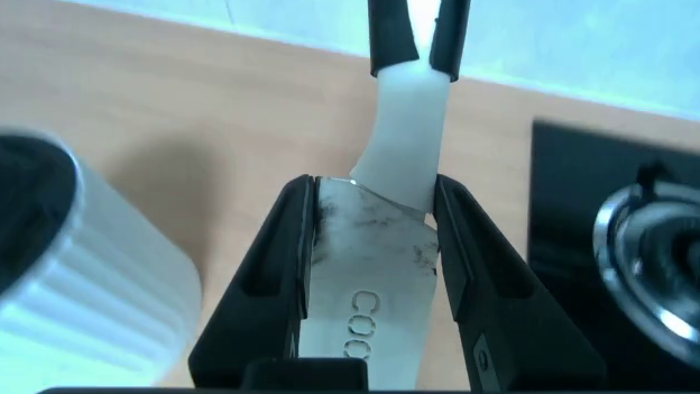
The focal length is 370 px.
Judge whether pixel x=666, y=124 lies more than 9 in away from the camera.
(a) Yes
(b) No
a
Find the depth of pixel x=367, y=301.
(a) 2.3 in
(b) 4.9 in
b
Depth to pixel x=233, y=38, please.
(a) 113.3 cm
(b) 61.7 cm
b
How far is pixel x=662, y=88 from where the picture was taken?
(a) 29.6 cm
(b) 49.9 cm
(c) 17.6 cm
b
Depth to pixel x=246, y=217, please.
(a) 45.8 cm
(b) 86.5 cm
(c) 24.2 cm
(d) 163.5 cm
a
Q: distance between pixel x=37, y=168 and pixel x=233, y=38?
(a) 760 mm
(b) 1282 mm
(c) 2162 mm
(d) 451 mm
d
